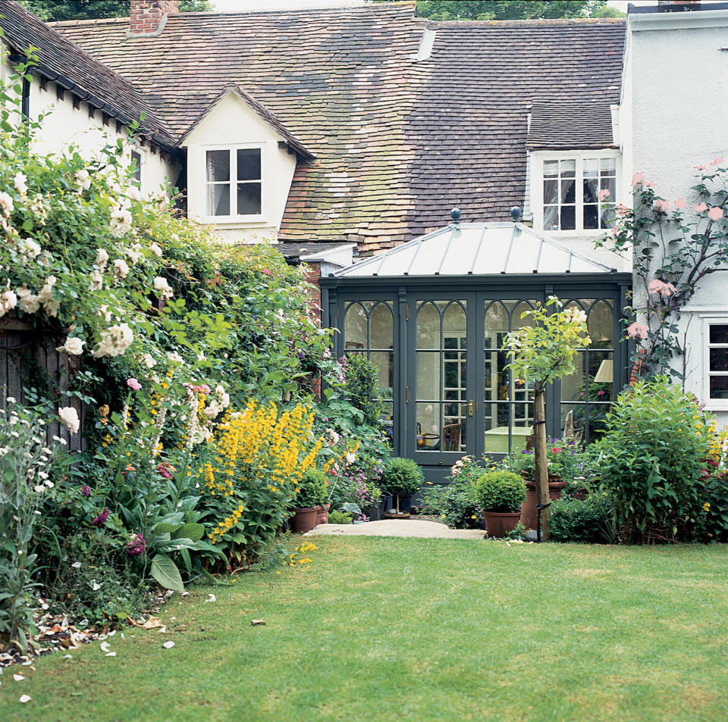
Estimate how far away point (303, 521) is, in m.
8.016
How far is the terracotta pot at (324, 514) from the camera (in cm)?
865.6
